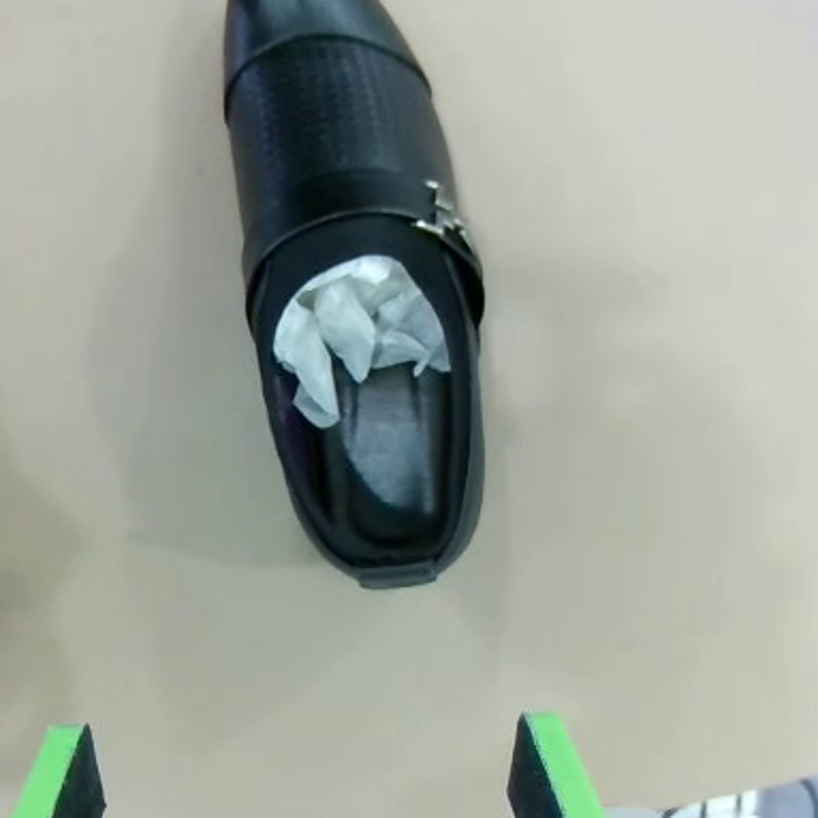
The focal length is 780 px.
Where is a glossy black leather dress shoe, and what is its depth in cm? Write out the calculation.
Position in the image: (334, 131)
Endpoints: (249, 294), (478, 269)
Size in the image = √((478 - 249)² + (294 - 269)²) = 230 px
True size ≈ 7.7 cm
Distance = focal length × true size / size in the image = 780 × 7.7 / 230 = 26.1 cm
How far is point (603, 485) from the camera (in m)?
0.329
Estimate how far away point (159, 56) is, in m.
0.311
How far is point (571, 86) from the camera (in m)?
0.294
